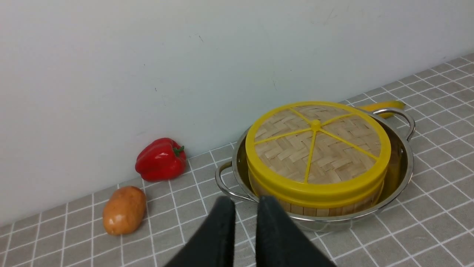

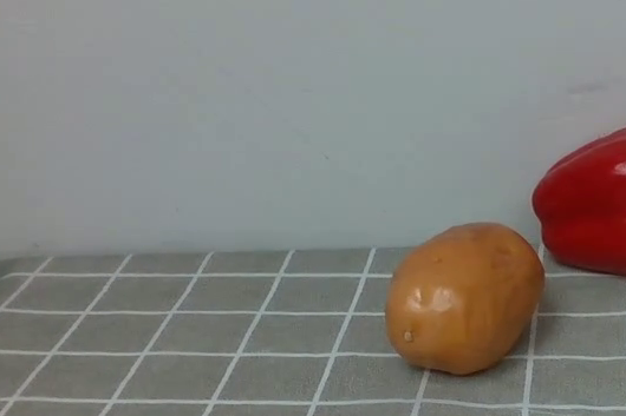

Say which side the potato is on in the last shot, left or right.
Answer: right
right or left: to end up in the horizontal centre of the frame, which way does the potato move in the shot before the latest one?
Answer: right
